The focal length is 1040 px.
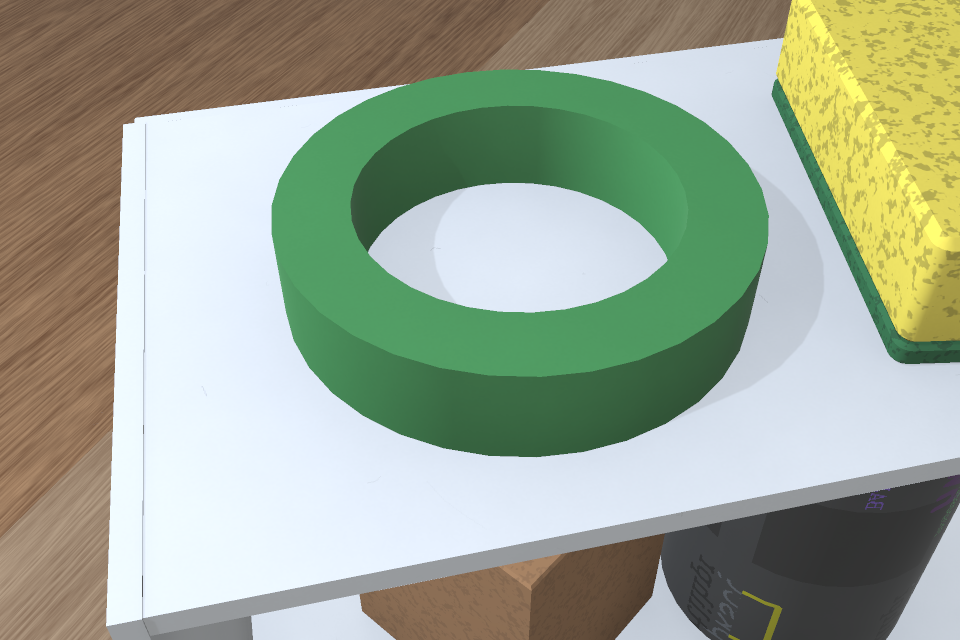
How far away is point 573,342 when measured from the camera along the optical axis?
203mm

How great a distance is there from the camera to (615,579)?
1.086 ft

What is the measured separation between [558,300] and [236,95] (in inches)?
64.26

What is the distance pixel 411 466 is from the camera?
0.211m

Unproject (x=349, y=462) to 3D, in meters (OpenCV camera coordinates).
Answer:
(-0.027, 0.029, 0.212)

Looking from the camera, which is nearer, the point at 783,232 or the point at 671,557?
the point at 783,232

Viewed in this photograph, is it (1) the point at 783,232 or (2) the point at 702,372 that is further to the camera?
(1) the point at 783,232

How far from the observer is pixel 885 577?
31.4cm

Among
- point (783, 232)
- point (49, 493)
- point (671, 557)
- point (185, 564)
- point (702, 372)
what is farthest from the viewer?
point (49, 493)

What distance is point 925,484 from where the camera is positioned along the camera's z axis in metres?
0.282

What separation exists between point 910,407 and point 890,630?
0.543 ft

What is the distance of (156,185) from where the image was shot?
11.03 inches

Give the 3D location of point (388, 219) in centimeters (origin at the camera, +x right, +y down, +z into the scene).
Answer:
(-2.3, -2.6, 26.6)

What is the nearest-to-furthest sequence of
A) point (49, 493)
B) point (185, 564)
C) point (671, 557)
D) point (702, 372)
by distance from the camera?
point (185, 564) → point (702, 372) → point (671, 557) → point (49, 493)

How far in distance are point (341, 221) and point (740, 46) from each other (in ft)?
0.544

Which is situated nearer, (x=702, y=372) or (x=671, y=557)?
(x=702, y=372)

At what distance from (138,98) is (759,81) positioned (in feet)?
5.333

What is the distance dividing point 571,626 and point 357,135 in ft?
0.534

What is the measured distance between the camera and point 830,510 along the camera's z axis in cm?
29.0

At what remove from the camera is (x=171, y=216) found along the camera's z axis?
0.270 metres

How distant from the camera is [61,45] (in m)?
1.899

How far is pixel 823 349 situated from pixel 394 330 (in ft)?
0.324

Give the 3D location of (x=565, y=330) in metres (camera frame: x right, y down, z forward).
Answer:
(0.017, 0.002, 0.205)
